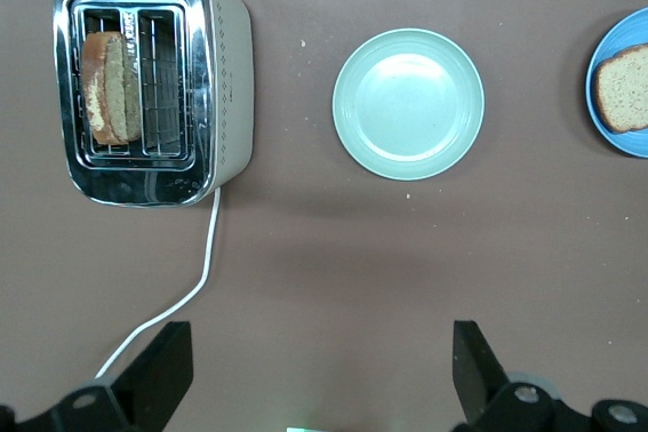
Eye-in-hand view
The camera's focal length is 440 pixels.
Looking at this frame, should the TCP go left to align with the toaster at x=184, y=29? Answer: Yes
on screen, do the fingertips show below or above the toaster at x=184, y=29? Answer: Below
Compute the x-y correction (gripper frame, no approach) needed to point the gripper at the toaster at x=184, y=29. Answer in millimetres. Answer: Left: 149 mm, then up: 165 mm
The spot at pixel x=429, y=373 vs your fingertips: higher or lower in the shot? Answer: Lower
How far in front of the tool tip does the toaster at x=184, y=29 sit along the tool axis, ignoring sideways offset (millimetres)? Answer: 267 mm
